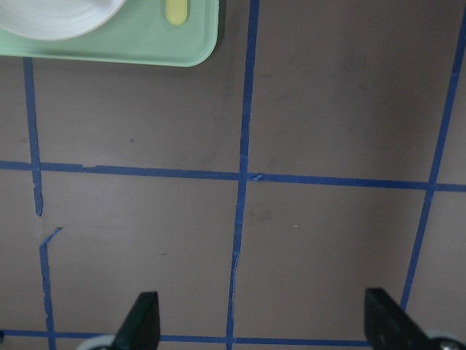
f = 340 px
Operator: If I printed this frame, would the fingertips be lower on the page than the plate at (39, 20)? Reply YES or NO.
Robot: YES.
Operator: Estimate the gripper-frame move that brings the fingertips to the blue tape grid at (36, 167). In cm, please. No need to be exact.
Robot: Left: 25cm / up: 4cm / forward: 24cm.
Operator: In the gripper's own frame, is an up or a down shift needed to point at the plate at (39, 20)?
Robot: Up.
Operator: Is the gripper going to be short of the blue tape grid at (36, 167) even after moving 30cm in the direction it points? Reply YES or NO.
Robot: NO.
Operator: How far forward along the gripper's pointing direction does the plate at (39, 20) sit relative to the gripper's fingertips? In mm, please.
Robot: Roughly 205mm.
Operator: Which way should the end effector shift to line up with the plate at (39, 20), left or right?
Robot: Left.
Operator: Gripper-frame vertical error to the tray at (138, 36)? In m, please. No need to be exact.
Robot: Up: 0.18m.
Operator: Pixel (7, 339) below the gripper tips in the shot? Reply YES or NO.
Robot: YES.
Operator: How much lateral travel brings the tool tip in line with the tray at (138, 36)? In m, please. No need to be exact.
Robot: Left: 0.12m.
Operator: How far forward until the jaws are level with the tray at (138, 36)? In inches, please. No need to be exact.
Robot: Roughly 9in.
